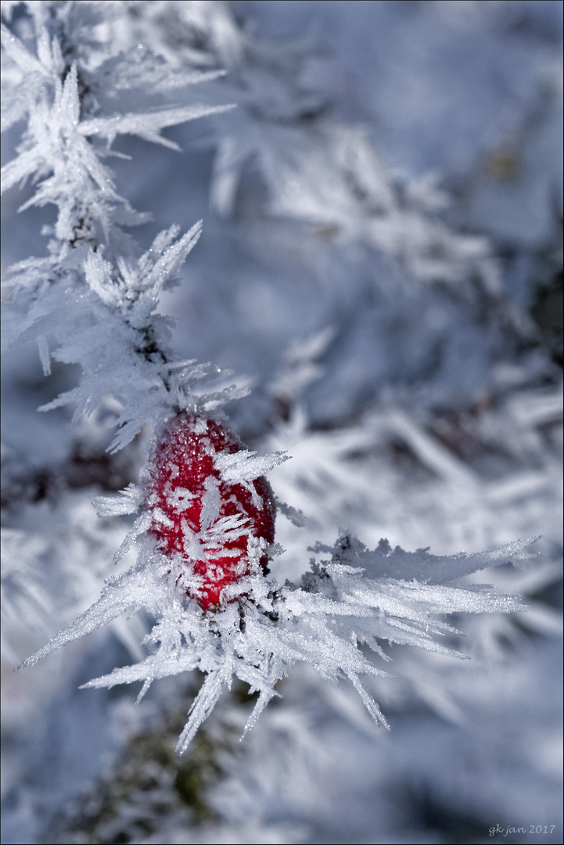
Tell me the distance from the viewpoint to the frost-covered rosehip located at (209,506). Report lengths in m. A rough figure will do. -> 0.07 m.
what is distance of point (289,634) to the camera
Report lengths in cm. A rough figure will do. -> 7 cm.
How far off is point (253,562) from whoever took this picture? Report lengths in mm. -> 73 mm.
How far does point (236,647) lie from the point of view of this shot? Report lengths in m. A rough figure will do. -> 0.07 m.
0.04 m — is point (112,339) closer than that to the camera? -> No.
